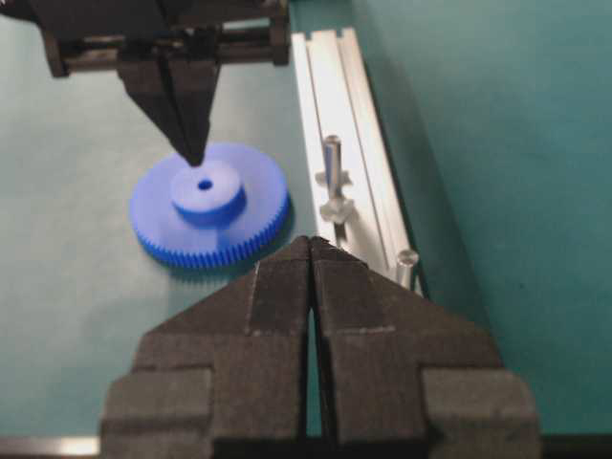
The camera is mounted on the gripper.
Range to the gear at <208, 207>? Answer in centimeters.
It's 45.9 centimetres away.
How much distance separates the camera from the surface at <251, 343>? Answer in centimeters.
9.0 centimetres from the camera.
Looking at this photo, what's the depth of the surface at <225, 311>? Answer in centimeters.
10.2 centimetres.
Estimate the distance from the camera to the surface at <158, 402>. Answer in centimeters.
About 7.8 centimetres from the camera.
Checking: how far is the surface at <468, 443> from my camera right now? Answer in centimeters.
Roughly 7.6 centimetres.
